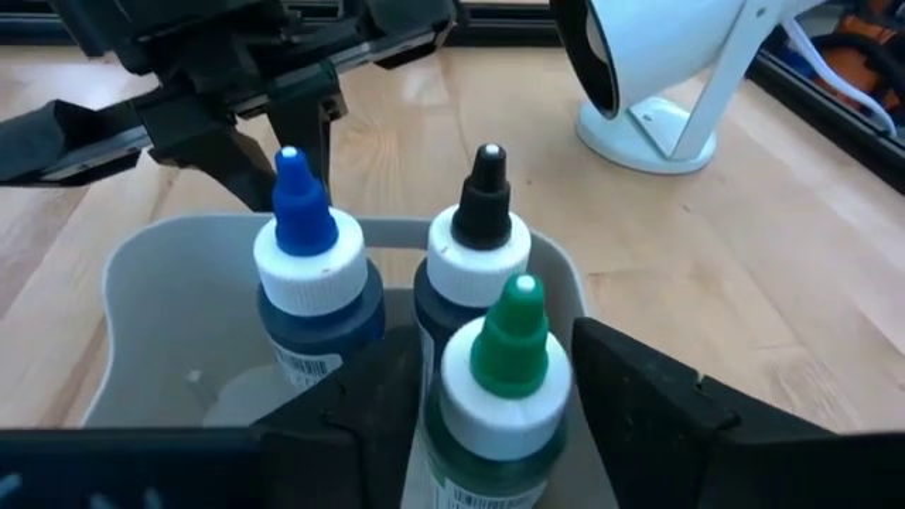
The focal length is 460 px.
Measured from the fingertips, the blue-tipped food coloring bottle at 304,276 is 4.7 centimeters away.
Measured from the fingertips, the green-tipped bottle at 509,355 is 2.8 centimeters away.
